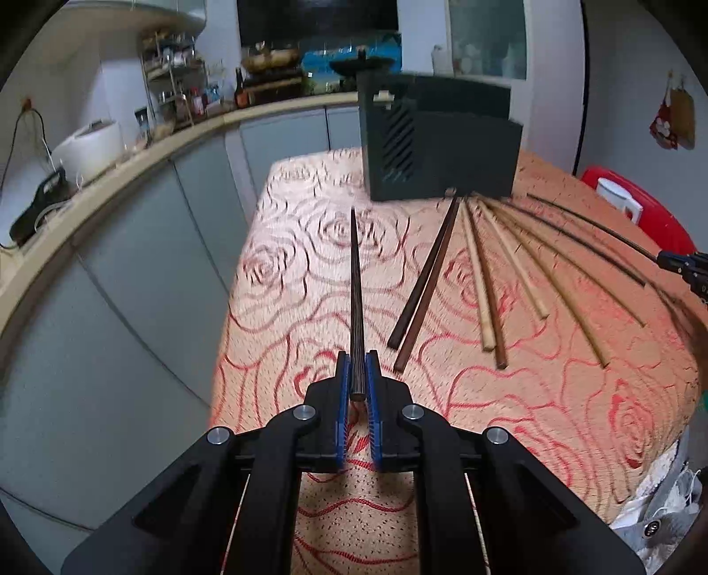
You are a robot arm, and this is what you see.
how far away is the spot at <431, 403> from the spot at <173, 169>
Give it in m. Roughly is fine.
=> 0.82 m
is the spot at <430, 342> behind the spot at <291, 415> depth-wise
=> Yes
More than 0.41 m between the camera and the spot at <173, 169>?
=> Yes
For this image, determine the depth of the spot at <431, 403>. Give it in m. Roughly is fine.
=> 0.14 m
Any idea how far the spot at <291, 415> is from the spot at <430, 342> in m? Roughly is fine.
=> 0.12 m
